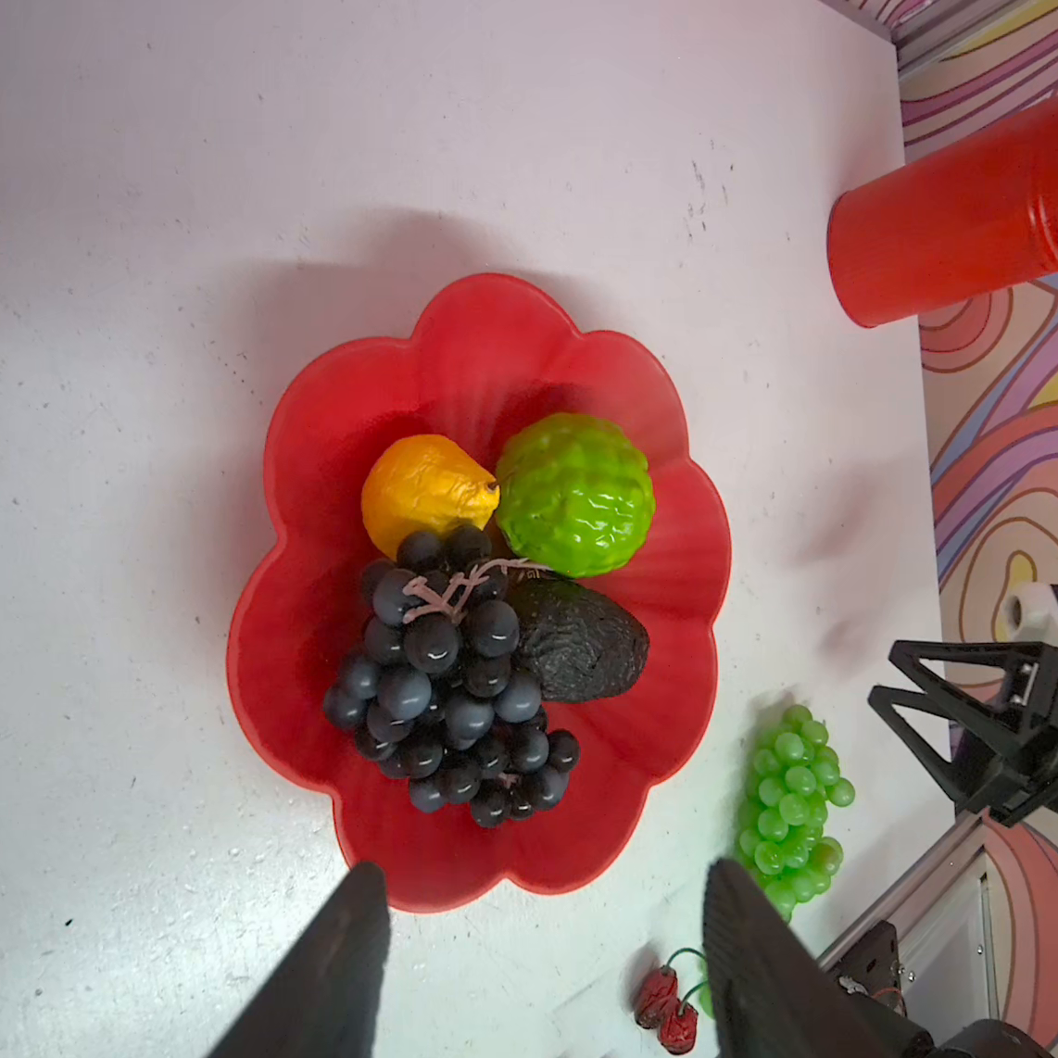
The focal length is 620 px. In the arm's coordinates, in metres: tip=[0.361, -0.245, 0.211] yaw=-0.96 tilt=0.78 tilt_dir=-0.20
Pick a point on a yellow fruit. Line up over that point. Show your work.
Yellow fruit: at (425, 488)
Going straight down, the gripper lands at: (282, 718)
Offset right in the picture ≈ 0.049 m
Offset up in the picture ≈ 0.078 m
Picture right, in the arm's axes = (cos(yaw), sin(yaw)) = (cos(-0.96), sin(-0.96)) = (0.574, -0.819)
Picture up, in the arm's axes = (-sin(yaw), cos(yaw)) = (0.819, 0.574)
Move = offset right × picture right + offset up × picture up = 0.049 × (0.574, -0.819) + 0.078 × (0.819, 0.574) = (0.092, 0.005) m
New position = tip + move = (0.361, -0.245) + (0.092, 0.005) = (0.453, -0.240) m
Distance to move = √(0.092² + 0.005²) = 0.092 m
Already lined up (within 0.02 m)? 0.092 ≥ 0.02, so no
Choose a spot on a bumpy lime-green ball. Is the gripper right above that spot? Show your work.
Bumpy lime-green ball: at (573, 476)
Going straight down, the gripper lands at: (282, 718)
Offset right in the picture ≈ 0.113 m
Offset up in the picture ≈ 0.086 m
Picture right, in the arm's axes = (cos(yaw), sin(yaw)) = (cos(-0.96), sin(-0.96)) = (0.574, -0.819)
Picture up, in the arm's axes = (-sin(yaw), cos(yaw)) = (0.819, 0.574)
Move = offset right × picture right + offset up × picture up = 0.113 × (0.574, -0.819) + 0.086 × (0.819, 0.574) = (0.135, -0.043) m
New position = tip + move = (0.361, -0.245) + (0.135, -0.043) = (0.496, -0.288) m
Distance to move = √(0.135² + (-0.043)²) = 0.142 m
Lined up (within 0.02 m)? 0.142 ≥ 0.02, so no
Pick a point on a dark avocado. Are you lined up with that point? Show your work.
Dark avocado: at (585, 642)
Going straight down, the gripper lands at: (282, 718)
Offset right in the picture ≈ 0.126 m
Offset up in the picture ≈ 0.018 m
Picture right, in the arm's axes = (cos(yaw), sin(yaw)) = (cos(-0.96), sin(-0.96)) = (0.574, -0.819)
Picture up, in the arm's axes = (-sin(yaw), cos(yaw)) = (0.819, 0.574)
Move = offset right × picture right + offset up × picture up = 0.126 × (0.574, -0.819) + 0.018 × (0.819, 0.574) = (0.087, -0.093) m
New position = tip + move = (0.361, -0.245) + (0.087, -0.093) = (0.448, -0.338) m
Distance to move = √(0.087² + (-0.093)²) = 0.127 m
Lined up (within 0.02 m)? 0.127 ≥ 0.02, so no
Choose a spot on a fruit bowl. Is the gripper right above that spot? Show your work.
Fruit bowl: at (494, 364)
Going straight down, the gripper lands at: (282, 718)
Offset right in the picture ≈ 0.095 m
Offset up in the picture ≈ 0.137 m
Picture right, in the arm's axes = (cos(yaw), sin(yaw)) = (cos(-0.96), sin(-0.96)) = (0.574, -0.819)
Picture up, in the arm's axes = (-sin(yaw), cos(yaw)) = (0.819, 0.574)
Move = offset right × picture right + offset up × picture up = 0.095 × (0.574, -0.819) + 0.137 × (0.819, 0.574) = (0.167, 0.001) m
New position = tip + move = (0.361, -0.245) + (0.167, 0.001) = (0.528, -0.244) m
Distance to move = √(0.167² + 0.001²) = 0.167 m
Lined up (within 0.02 m)? 0.167 ≥ 0.02, so no
